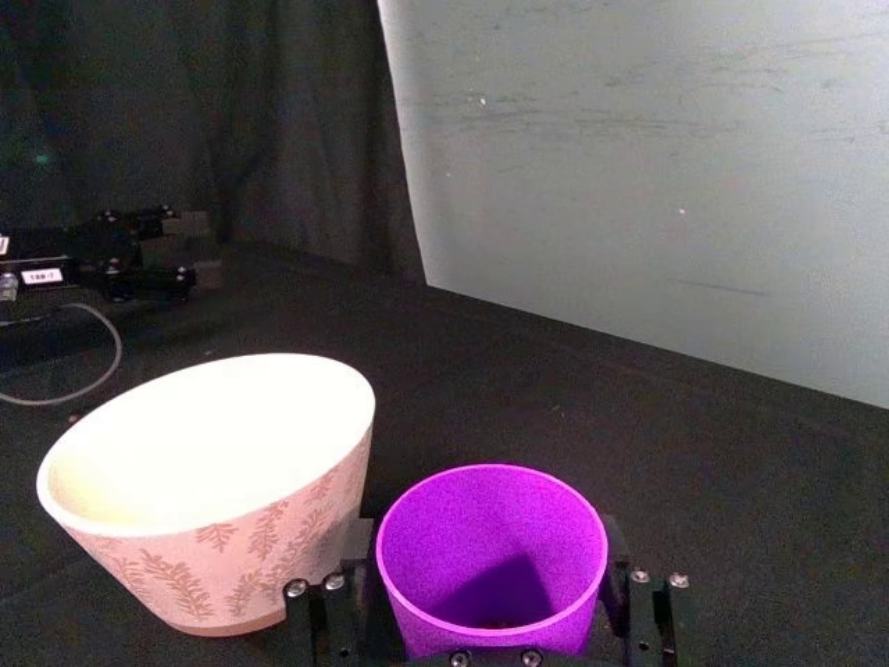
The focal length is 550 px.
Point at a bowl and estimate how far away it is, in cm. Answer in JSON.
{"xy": [210, 534], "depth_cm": 17.4}
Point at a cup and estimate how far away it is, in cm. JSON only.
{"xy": [489, 557], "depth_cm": 16.6}
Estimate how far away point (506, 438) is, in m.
0.343
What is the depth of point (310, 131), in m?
0.914
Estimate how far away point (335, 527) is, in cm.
21.7
